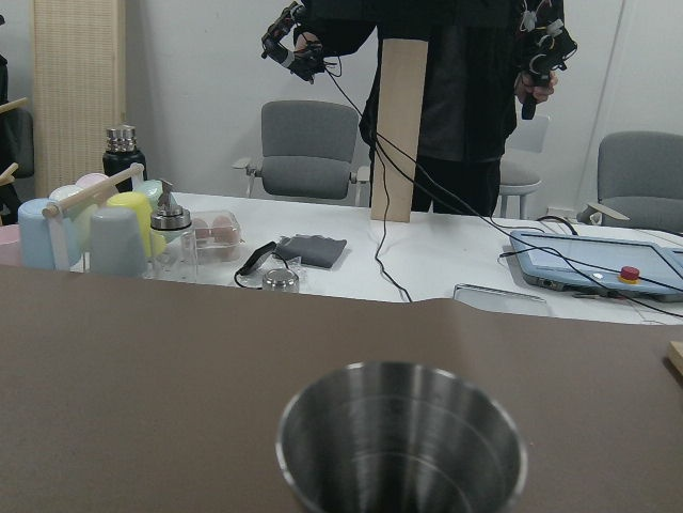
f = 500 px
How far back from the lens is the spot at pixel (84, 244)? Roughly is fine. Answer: Its depth is about 701 mm.
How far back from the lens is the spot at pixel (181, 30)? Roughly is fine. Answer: Its depth is about 2257 mm.
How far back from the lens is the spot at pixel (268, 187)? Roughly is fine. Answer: Its depth is about 2313 mm.
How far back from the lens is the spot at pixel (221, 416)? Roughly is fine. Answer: Its depth is about 402 mm.
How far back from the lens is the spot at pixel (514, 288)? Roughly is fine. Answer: Its depth is about 889 mm.
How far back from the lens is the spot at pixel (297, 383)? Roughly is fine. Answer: Its depth is about 446 mm.
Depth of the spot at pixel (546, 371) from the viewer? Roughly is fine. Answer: Maybe 481 mm.
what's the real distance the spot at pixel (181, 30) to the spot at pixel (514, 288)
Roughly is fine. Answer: Around 2036 mm, point to point.
